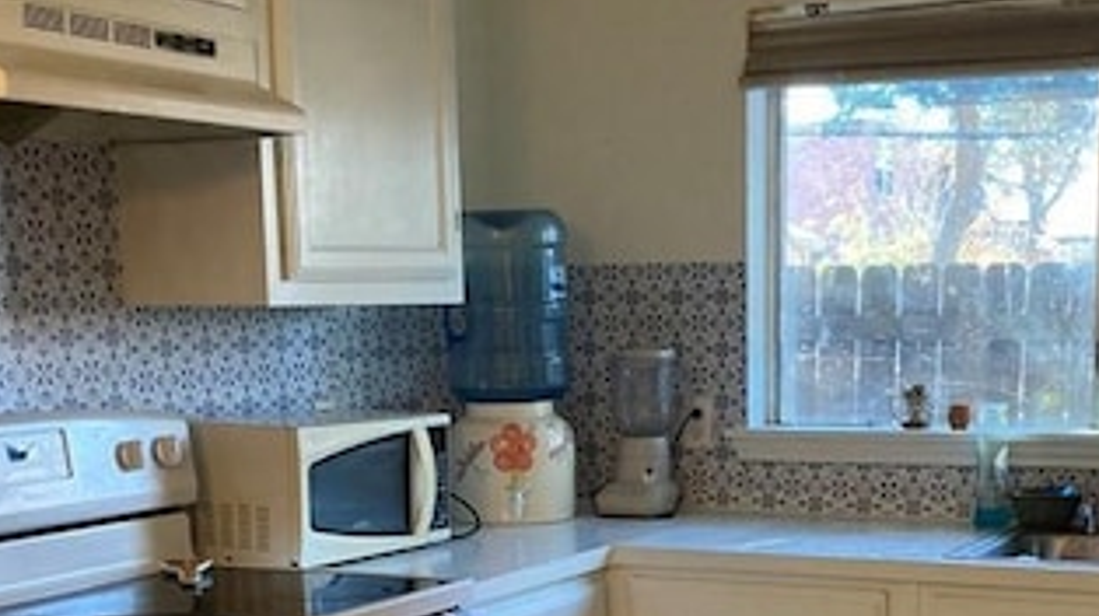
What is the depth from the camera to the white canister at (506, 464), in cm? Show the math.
Opposite edges: (452, 462), (577, 462)
Real size parallel to the image plane ≈ 24.9 cm
Size in the image = 577 - 452 = 125 px
Focal length ≈ 1740 px
Depth = focal length · real size / size in the image = 1740 · 24.9 / 125 = 346.6 cm
